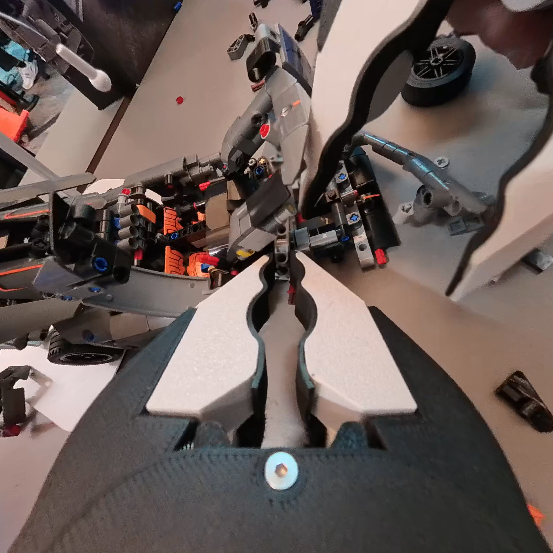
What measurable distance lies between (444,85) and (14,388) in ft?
1.357

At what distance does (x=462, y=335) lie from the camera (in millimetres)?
132

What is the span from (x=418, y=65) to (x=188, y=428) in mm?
242

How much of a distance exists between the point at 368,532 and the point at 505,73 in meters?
0.248

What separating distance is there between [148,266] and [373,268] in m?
0.141

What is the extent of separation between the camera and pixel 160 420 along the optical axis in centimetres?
6.1

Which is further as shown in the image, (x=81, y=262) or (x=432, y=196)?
(x=432, y=196)

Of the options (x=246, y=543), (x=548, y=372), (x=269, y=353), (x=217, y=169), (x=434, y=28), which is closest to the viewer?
(x=246, y=543)

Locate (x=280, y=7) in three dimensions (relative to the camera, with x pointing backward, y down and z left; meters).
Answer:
(-0.297, -0.289, -0.004)

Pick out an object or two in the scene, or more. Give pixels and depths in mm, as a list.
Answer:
- grey holed beam [281,257]: 140 mm
- loose wheel [438,69]: 175 mm

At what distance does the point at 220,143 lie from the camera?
259mm

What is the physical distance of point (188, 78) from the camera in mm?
323

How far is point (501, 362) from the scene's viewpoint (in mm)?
122

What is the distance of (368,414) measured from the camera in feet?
0.200

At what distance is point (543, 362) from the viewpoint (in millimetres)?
116

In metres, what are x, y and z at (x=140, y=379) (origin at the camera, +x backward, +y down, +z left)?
(-0.070, 0.027, 0.035)

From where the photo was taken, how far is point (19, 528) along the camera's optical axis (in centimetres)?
19.8

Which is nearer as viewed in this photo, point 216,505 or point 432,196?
point 216,505
